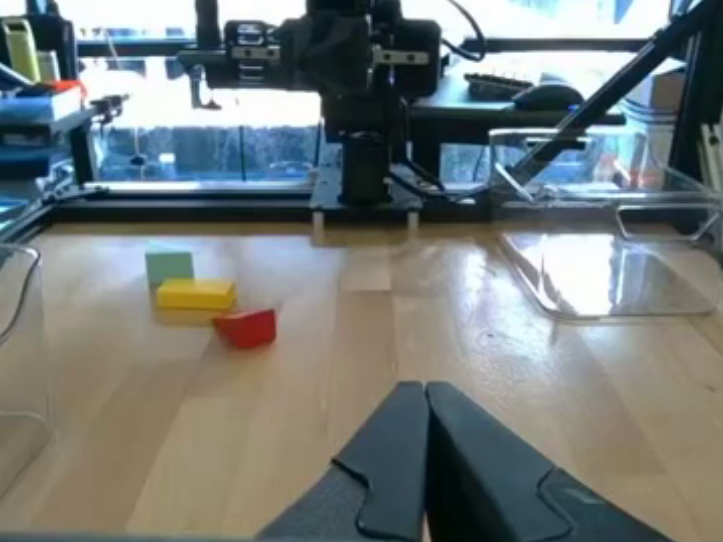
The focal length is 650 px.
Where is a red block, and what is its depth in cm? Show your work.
Pixel: (244, 327)
Opposite edges: (217, 334), (277, 326)
Apparent span = sqrt((277 - 217)^2 + (334 - 326)^2) = 61 px
Real span ≈ 4.6 cm
Depth = focal length * real span / apparent span = 650 * 4.6 / 61 = 49.0 cm
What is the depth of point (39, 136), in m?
1.970
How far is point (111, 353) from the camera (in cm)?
49.1
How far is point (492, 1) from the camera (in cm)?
326.1
